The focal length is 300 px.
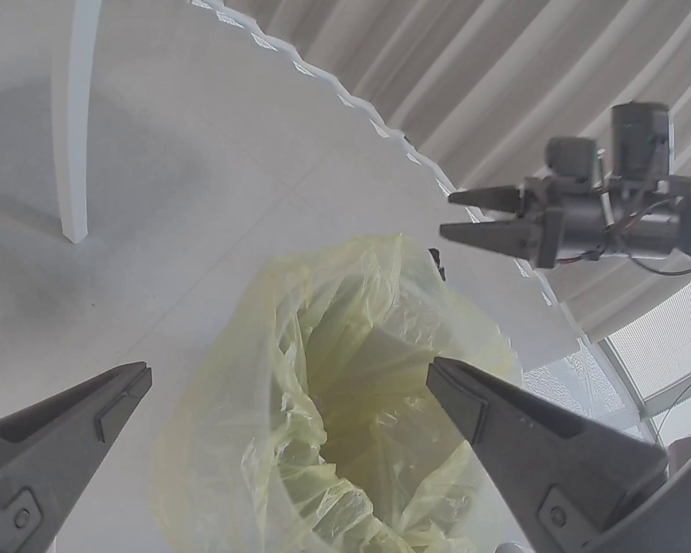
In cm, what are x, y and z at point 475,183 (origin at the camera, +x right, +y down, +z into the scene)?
(55.7, -36.6, 121.7)

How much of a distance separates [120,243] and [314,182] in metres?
0.457

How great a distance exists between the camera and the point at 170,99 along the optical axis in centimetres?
52.4

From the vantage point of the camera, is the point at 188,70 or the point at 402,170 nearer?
the point at 188,70

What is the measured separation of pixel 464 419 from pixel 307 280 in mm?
144

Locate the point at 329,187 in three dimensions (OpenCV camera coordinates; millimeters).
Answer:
(-35, -215, 717)

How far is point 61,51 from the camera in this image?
0.393ft

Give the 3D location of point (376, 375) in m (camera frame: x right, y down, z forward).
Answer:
(0.034, 0.101, 0.316)

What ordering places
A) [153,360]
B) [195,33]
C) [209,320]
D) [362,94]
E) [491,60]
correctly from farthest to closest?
1. [362,94]
2. [491,60]
3. [195,33]
4. [209,320]
5. [153,360]

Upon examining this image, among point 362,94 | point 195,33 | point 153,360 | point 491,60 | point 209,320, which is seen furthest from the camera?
point 362,94

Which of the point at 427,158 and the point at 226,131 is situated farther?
the point at 427,158

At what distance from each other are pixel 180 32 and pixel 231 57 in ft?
0.666

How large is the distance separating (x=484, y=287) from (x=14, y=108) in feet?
4.190

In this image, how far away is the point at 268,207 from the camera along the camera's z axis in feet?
1.842

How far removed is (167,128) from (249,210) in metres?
0.249

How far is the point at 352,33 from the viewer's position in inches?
37.40

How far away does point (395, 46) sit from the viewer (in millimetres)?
933

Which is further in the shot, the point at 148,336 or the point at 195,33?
the point at 195,33

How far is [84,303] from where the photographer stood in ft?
0.957

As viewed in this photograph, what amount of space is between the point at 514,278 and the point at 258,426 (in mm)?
1276

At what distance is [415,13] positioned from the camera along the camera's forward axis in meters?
0.838

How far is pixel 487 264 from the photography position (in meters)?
1.082

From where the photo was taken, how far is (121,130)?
0.414 m
